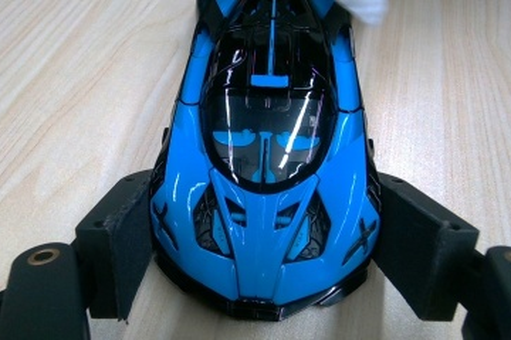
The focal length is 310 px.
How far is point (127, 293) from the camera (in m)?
0.068
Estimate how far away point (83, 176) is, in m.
0.120
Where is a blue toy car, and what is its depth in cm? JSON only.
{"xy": [266, 187], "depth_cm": 7.9}
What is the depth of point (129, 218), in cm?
6.9
